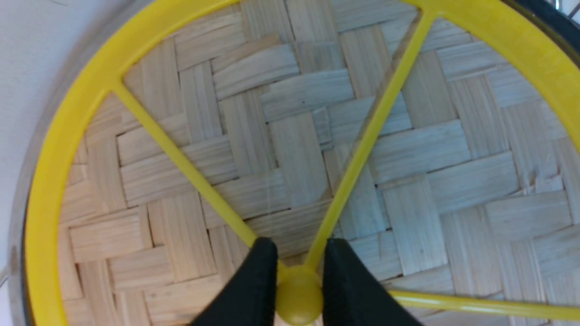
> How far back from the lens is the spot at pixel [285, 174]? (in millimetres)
123
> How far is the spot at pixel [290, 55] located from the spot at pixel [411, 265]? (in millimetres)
73
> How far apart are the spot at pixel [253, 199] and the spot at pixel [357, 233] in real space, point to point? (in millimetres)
32
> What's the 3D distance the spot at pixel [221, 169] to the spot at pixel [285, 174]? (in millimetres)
20
